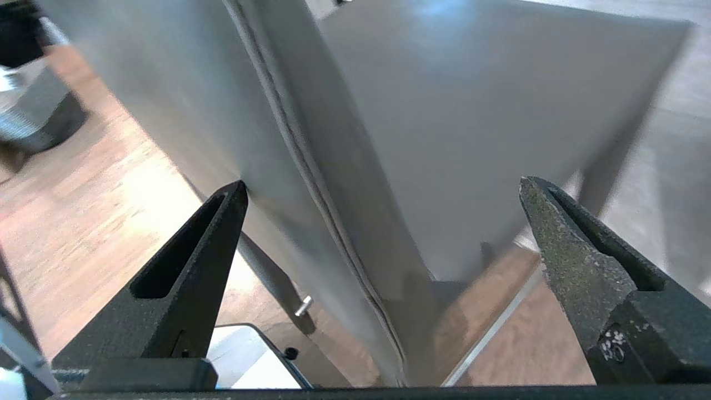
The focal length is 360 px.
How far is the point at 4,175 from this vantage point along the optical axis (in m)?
1.475

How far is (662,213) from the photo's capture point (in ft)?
2.582

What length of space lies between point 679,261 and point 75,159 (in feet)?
6.623

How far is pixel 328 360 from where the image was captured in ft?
2.491

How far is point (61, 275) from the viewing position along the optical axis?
3.552 feet

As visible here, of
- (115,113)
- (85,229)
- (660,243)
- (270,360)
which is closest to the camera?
(270,360)

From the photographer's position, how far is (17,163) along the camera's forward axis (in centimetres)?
153.9

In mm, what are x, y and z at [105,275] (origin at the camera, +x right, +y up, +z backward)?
(-744, -218, -1047)

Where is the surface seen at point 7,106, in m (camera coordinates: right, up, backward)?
(-1.368, 0.376, -1.384)

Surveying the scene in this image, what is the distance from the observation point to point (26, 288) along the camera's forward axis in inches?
42.44

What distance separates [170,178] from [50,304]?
50.8cm

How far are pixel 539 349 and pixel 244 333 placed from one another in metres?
0.563

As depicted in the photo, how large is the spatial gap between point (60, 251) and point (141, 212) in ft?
0.913

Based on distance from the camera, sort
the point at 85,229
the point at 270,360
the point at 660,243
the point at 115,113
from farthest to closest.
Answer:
the point at 115,113, the point at 85,229, the point at 660,243, the point at 270,360

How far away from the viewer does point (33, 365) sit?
0.409 m

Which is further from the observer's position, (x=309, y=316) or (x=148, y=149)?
(x=148, y=149)

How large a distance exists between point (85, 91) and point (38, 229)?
1.006 m

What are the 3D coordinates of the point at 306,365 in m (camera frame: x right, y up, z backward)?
(-0.108, -0.349, -0.760)

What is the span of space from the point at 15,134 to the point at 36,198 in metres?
0.320

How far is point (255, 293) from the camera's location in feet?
3.014

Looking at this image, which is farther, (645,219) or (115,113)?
(115,113)

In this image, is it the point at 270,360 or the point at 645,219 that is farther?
the point at 645,219

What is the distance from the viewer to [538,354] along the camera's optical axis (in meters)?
0.672
